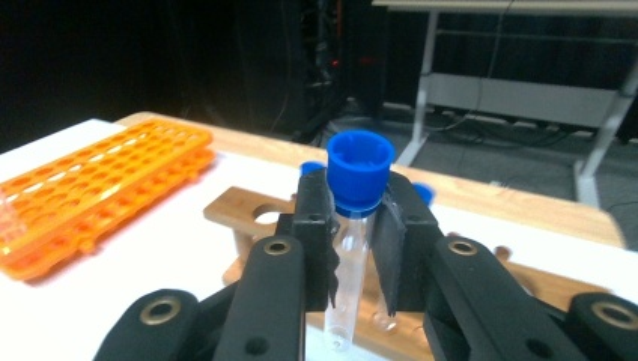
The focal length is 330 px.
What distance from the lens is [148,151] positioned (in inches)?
15.47

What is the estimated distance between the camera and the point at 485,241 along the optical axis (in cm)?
31.4

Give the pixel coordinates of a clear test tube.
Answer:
[348,277]

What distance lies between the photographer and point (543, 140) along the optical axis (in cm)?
176.8

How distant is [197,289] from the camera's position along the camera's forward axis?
277 millimetres

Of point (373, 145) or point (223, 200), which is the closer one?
point (373, 145)

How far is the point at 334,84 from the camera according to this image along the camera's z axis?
204.1 cm

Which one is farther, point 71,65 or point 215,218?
point 71,65

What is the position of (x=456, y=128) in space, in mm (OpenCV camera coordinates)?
(821, -306, 1935)

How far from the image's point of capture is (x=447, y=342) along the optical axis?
67 mm

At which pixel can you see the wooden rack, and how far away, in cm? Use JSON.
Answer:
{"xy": [249, 215], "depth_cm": 22.3}

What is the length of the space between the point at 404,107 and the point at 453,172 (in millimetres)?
803

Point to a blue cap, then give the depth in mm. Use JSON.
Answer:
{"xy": [358, 172], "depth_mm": 74}

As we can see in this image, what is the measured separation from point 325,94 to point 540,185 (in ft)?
3.96

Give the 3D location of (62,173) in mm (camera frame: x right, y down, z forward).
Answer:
(-282, -7, 357)

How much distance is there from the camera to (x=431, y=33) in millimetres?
1437

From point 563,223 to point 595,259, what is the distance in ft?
0.24

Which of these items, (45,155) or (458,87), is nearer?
(45,155)

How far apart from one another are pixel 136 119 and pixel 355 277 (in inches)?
26.94

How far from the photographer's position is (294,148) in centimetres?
52.5
